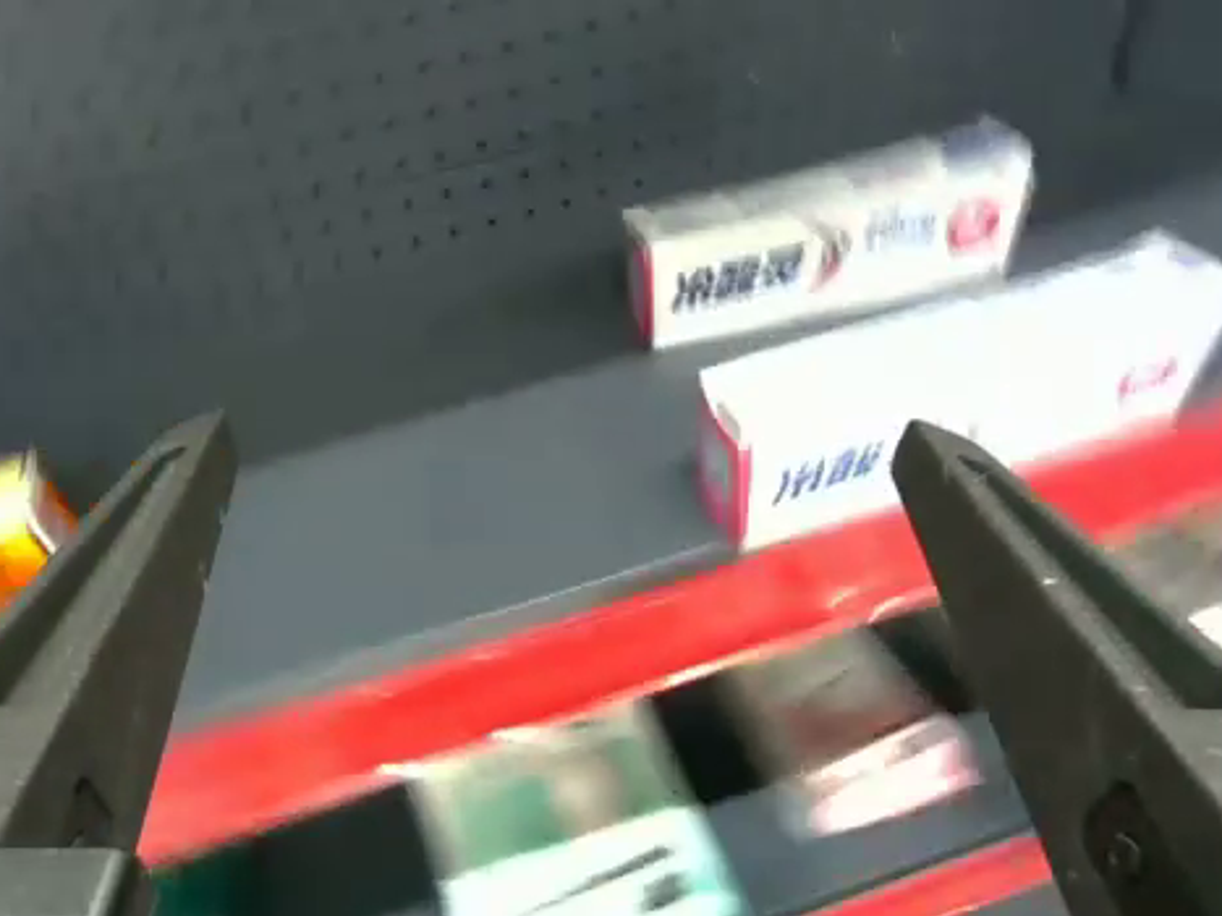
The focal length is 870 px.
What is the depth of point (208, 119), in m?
0.453
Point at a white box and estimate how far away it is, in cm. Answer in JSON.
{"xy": [1045, 362], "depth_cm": 29.3}
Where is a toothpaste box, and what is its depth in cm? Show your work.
Position in the image: (830, 239)
Edges: (631, 288), (1030, 187)
Apparent span = √((1030 - 631)² + (288 - 187)²) = 412 px
Actual span ≈ 19.7 cm
Depth = focal length · actual span / apparent span = 870 · 19.7 / 412 = 41.6 cm
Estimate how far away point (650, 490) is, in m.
0.355
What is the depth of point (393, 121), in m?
0.480
